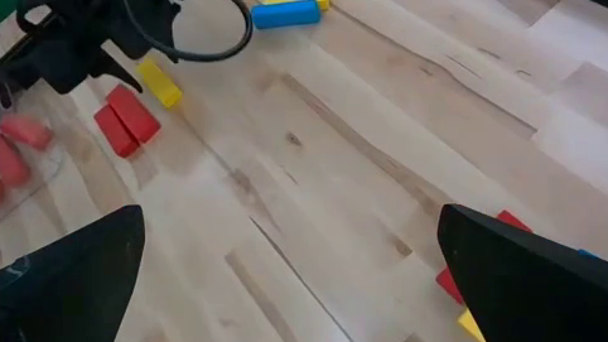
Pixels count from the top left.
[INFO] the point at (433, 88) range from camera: 39.6 cm.
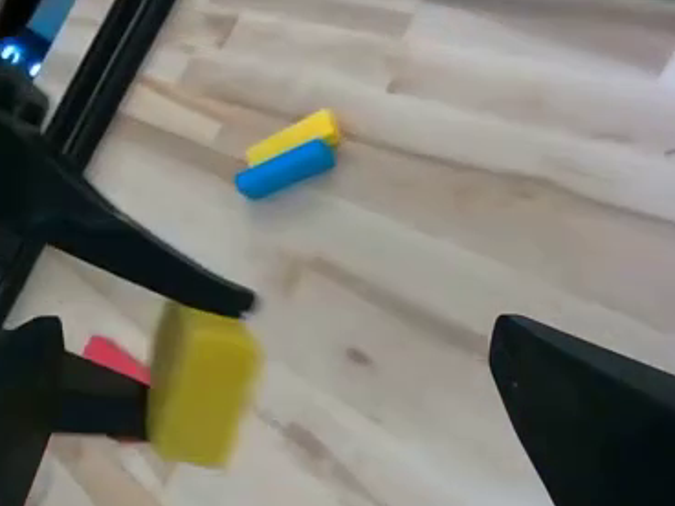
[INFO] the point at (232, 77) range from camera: 53.3 cm.
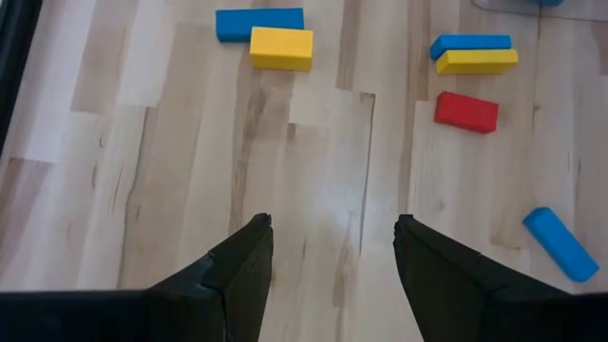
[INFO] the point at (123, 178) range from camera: 30.0 cm.
